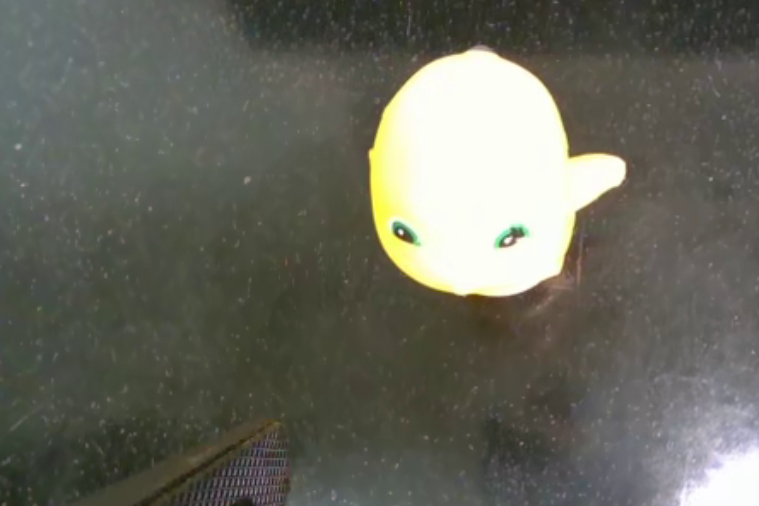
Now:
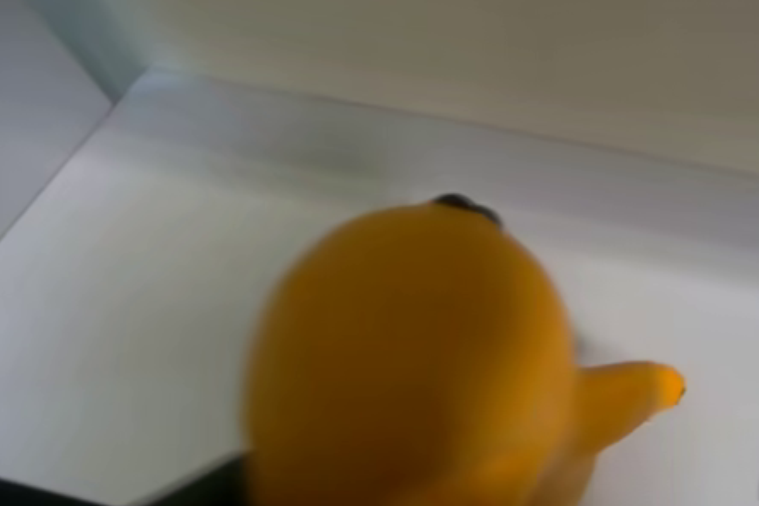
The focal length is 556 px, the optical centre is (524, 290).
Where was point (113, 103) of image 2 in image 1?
out of view
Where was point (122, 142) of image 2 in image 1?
out of view
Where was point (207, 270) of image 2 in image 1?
out of view
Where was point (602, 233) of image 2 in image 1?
out of view
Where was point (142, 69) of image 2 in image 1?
out of view
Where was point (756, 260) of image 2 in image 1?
out of view
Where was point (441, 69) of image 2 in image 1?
out of view
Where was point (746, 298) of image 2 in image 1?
out of view
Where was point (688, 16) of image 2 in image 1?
out of view
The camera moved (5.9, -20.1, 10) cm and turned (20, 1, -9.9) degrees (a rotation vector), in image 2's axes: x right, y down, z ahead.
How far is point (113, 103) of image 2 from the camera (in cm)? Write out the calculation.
In image 1: out of view, so can't triangulate
Depth ≈ 27.5 cm
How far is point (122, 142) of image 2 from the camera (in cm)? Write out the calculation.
In image 1: out of view, so can't triangulate
Depth ≈ 26.5 cm
